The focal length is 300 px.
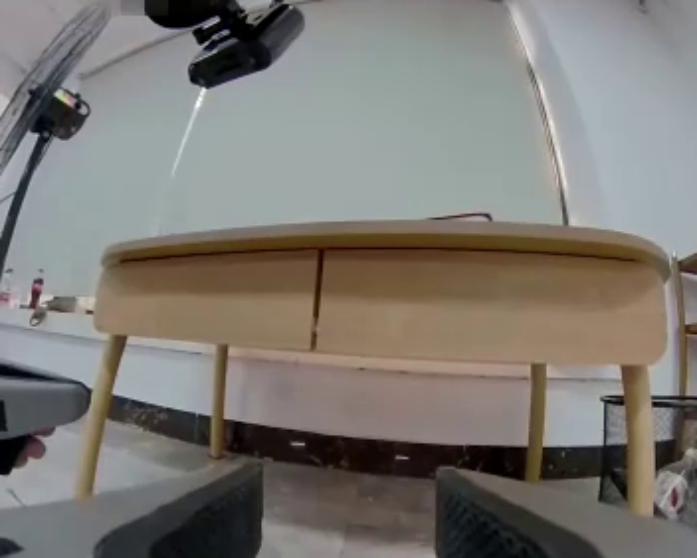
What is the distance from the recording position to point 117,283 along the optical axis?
40.1 centimetres

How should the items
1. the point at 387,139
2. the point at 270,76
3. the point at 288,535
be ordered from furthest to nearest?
the point at 270,76
the point at 387,139
the point at 288,535

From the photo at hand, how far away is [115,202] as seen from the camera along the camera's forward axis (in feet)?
4.44

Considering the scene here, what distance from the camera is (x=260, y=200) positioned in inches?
47.53

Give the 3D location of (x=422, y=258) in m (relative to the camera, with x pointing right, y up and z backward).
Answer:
(0.077, 0.022, -0.306)

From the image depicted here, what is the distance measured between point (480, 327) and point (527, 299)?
57 mm

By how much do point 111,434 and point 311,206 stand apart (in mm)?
1074

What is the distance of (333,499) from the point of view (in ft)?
1.72

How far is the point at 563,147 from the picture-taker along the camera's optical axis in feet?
3.52

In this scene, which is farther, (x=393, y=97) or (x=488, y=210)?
(x=393, y=97)

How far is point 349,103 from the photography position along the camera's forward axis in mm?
1303

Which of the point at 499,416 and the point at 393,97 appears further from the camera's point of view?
the point at 393,97

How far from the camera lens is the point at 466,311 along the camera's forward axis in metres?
0.28

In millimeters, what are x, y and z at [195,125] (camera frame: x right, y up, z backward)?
(-797, 822, -1408)

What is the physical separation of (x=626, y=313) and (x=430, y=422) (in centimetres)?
58.9

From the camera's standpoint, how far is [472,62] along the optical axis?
1320 mm

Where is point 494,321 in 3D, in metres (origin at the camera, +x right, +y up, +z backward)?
(0.145, -0.040, -0.275)

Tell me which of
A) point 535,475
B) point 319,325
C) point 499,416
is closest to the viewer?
point 319,325

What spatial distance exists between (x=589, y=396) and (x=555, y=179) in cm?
88.9

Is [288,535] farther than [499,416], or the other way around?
[499,416]

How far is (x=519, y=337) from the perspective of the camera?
26.6 cm

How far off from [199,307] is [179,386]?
674 mm

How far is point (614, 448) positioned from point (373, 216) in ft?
3.27
